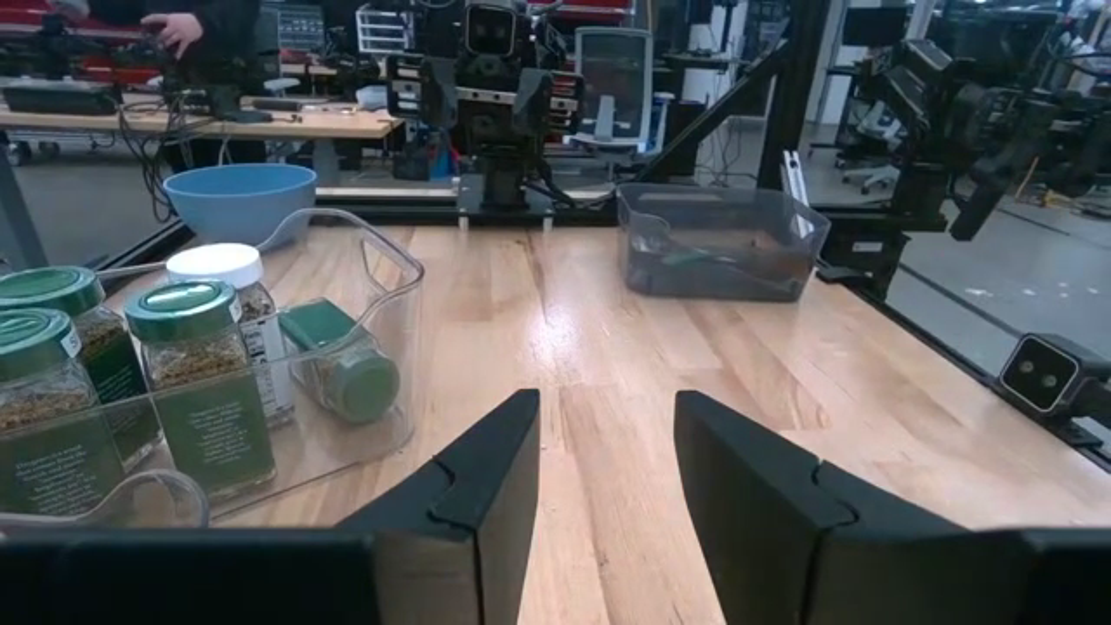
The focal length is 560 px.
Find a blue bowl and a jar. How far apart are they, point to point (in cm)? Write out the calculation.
Blue bowl: pixel (233, 200), depth ≈ 54.8 cm
Jar: pixel (183, 315), depth ≈ 24.6 cm
Offset in the image plane ≈ 19.2 cm
Depth offset = 54.8 - 24.6 = 30.2 cm
Total distance = √(offset in the image plane² + depth offset²) = √(19.2² + 30.2²) = 35.8 cm
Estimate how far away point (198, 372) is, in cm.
25.8
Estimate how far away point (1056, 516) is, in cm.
31.3
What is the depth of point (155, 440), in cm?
24.9
